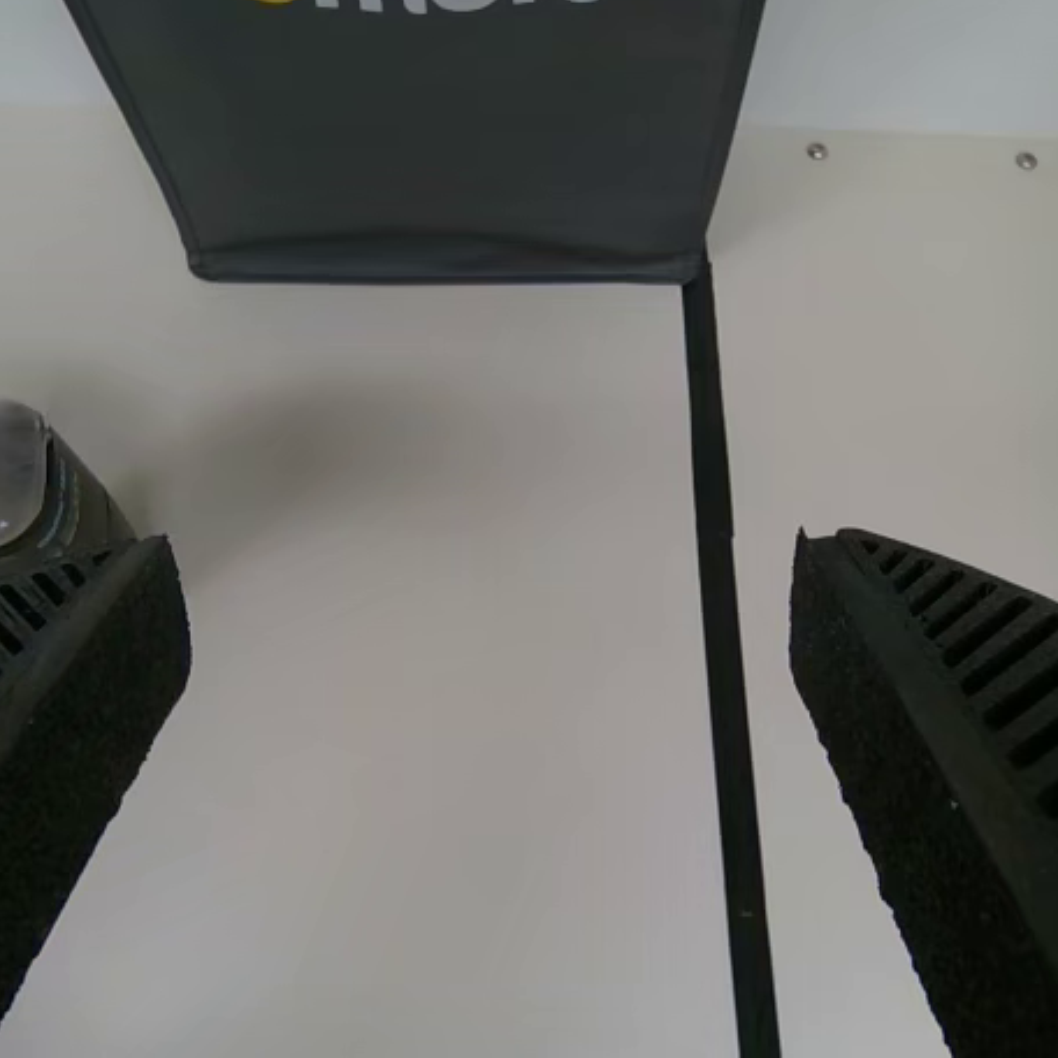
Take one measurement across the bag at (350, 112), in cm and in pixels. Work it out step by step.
Real size: about 28.9 cm
Endpoints: (124, 112), (736, 112)
Apparent size = 736 - 124 = 612 px
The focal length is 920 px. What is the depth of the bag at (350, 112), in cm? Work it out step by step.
Distance = focal length * real size / apparent size = 920 * 28.9 / 612 = 43.4 cm
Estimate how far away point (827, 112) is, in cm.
58.8
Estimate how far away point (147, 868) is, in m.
0.394
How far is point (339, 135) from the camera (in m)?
0.429
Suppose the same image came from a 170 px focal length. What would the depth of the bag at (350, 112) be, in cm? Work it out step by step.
Distance = focal length * real size / apparent size = 170 * 28.9 / 612 = 8.0 cm
